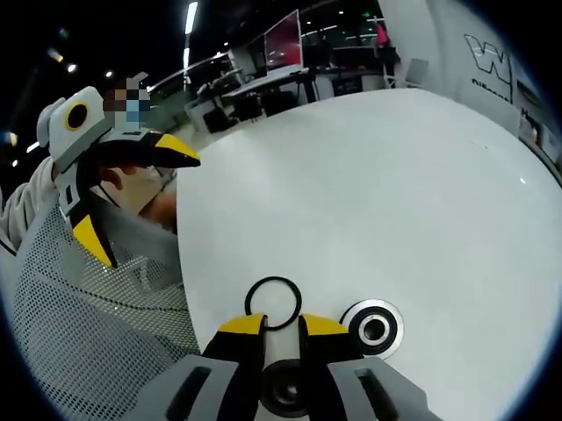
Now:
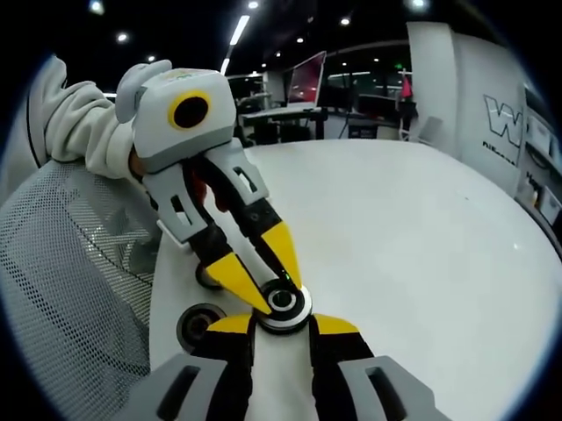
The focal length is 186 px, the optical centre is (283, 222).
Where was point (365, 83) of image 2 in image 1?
[335, 37]
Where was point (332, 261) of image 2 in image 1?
[397, 256]
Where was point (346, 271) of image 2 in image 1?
[414, 264]
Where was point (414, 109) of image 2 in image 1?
[394, 53]
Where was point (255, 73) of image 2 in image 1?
[219, 53]
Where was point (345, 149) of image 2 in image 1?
[342, 108]
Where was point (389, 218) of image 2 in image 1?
[430, 185]
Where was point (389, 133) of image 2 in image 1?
[374, 81]
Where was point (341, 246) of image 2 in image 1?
[399, 233]
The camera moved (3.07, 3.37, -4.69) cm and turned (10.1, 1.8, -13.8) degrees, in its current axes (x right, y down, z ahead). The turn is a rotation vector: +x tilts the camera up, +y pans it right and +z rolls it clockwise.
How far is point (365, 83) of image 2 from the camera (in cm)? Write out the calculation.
Match in image 1: (335, 37)
Lens distortion: too large to triangulate
Estimated depth ≈ 214.6 cm
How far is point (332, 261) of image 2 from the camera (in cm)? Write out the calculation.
Match in image 1: (397, 256)
Lens distortion: too large to triangulate
Estimated depth ≈ 17.2 cm
